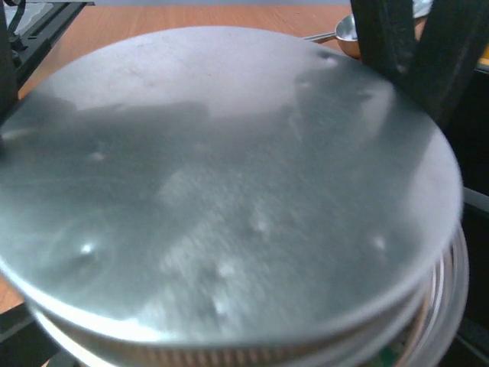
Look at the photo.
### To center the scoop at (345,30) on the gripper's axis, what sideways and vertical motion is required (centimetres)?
Shift 11.5 cm right and 8.2 cm up.

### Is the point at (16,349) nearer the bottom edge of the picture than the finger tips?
Yes.

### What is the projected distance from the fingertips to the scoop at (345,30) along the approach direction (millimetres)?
Around 333 mm forward.

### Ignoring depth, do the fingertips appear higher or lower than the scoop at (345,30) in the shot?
The fingertips are lower in the shot.

